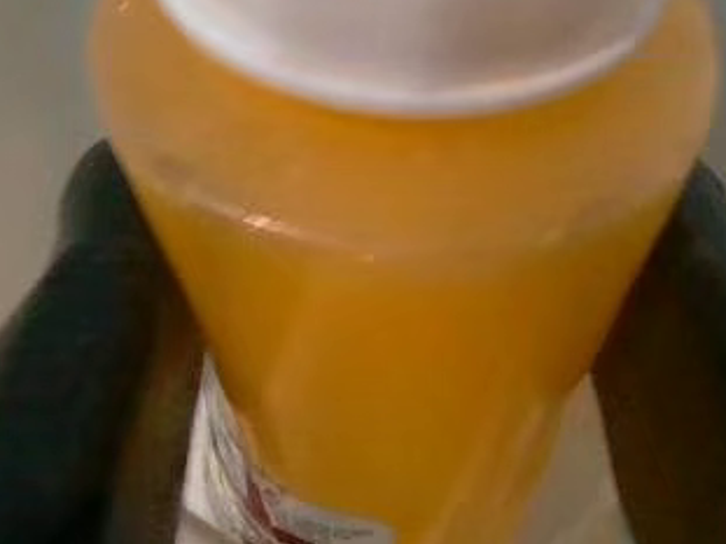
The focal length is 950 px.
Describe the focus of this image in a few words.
Soft and blurry
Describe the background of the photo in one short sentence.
The background is a plain, blurry greyish-beige area.
In this picture, how far from the camera is pixel (433, 335)? Tell me briefly.
Pixel (433, 335) sits about 65 millimetres away.
How far does the orange squeeze bottle at (407, 234) lie from the point of view of this shot? Tell me briefly.
Roughly 58 millimetres from the viewpoint.
How far does the orange squeeze bottle at (407, 234) sit from pixel (456, 421)? Tell me briefly.
roughly 25 millimetres
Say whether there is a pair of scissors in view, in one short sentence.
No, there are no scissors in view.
